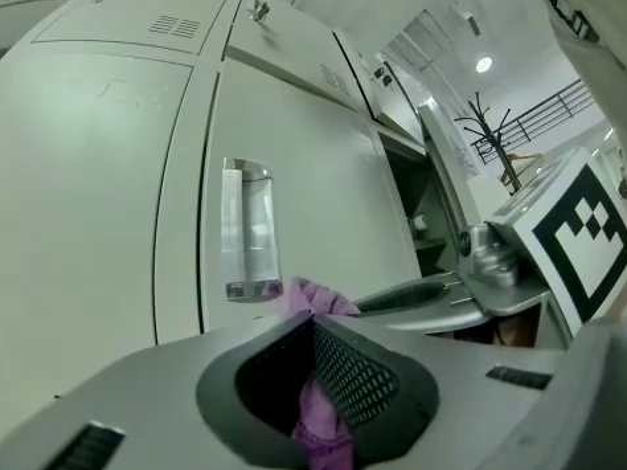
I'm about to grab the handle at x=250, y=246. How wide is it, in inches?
Something like 1.6 inches.
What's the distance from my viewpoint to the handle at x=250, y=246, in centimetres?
13.9 centimetres, roughly.
